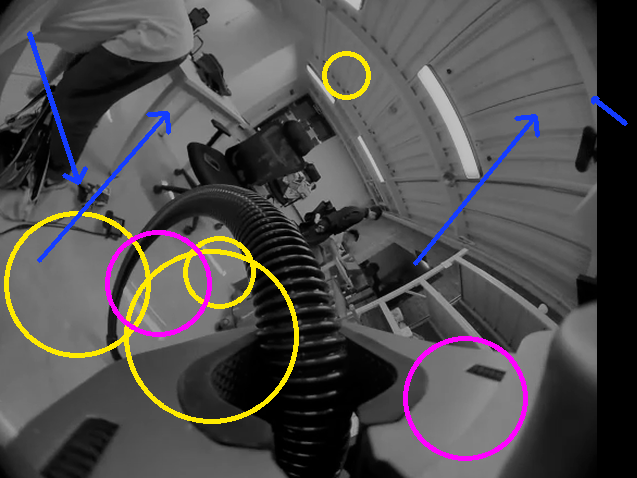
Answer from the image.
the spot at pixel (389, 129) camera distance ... 272 centimeters
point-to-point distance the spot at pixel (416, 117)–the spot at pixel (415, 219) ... 278 centimeters
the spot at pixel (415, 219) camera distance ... 375 centimeters
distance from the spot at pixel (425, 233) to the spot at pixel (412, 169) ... 132 centimeters
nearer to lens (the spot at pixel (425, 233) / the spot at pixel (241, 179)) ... the spot at pixel (241, 179)
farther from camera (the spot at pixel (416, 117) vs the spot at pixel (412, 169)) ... the spot at pixel (412, 169)
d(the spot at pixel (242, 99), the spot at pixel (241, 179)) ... 387 centimeters
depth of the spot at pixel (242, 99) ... 348 centimeters
